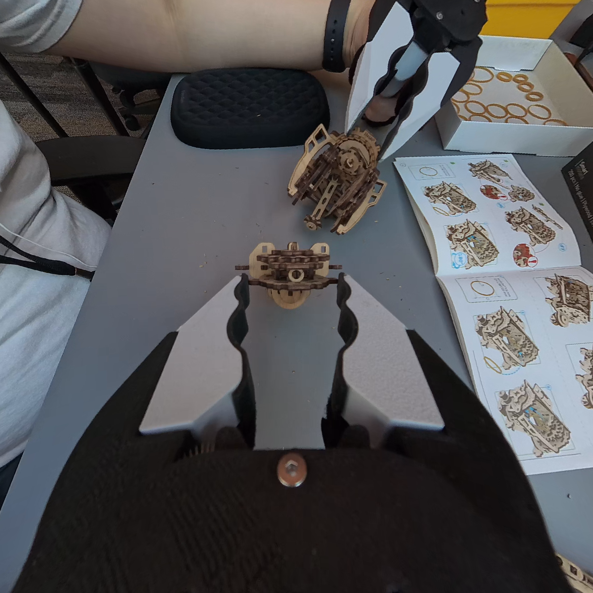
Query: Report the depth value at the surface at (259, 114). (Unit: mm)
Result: Approx. 281 millimeters
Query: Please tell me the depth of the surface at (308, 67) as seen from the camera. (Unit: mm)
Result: Approx. 312 millimeters
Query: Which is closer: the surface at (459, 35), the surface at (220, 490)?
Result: The surface at (220, 490)
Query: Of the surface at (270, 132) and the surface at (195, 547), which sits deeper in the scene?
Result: The surface at (270, 132)
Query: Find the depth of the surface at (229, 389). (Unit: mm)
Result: Approx. 70 millimeters
